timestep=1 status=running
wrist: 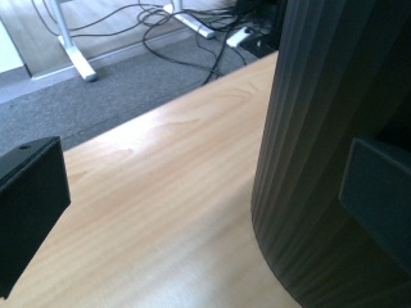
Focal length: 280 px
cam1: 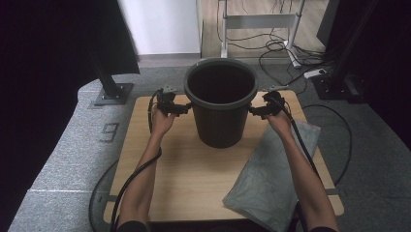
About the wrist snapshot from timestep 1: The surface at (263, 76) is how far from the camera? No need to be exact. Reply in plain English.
The image puts the surface at (263, 76) at a depth of 38cm.

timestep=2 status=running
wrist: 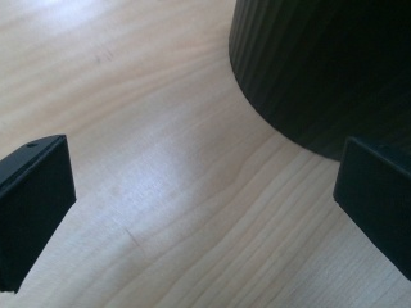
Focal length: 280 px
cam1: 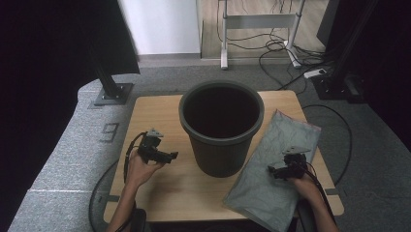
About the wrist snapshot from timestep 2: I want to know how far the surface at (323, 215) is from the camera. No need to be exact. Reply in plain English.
The surface at (323, 215) sits 19cm from the camera.

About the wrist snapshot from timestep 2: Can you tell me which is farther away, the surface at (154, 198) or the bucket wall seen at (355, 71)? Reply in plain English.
Of the pair the surface at (154, 198) and the bucket wall seen at (355, 71), the one farther out is the surface at (154, 198).

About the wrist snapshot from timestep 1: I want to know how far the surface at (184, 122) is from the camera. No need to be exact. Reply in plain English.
The image puts the surface at (184, 122) at a depth of 32cm.

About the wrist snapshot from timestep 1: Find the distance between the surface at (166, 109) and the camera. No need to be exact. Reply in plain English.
The camera sees the surface at (166, 109) at a depth of 33cm.

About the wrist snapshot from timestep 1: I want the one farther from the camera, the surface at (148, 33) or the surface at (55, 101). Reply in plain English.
As for the surface at (148, 33) and the surface at (55, 101), the farther away is the surface at (148, 33).

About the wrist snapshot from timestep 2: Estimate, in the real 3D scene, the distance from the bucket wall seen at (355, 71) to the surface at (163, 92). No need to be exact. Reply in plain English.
The distance separating the bucket wall seen at (355, 71) and the surface at (163, 92) is roughly 13cm.

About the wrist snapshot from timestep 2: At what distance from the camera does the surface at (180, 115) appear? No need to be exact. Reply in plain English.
The camera sees the surface at (180, 115) at a depth of 20cm.

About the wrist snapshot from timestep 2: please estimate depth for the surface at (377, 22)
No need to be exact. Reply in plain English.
Relative to the camera, the surface at (377, 22) sits at a depth of 12cm.

